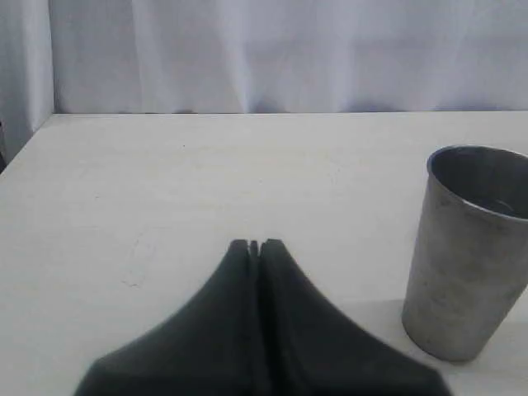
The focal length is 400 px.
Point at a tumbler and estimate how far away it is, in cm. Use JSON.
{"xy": [467, 252], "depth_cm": 24.2}
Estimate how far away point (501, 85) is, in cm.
70.4
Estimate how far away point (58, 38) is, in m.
0.61
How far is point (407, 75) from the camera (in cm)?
68.1
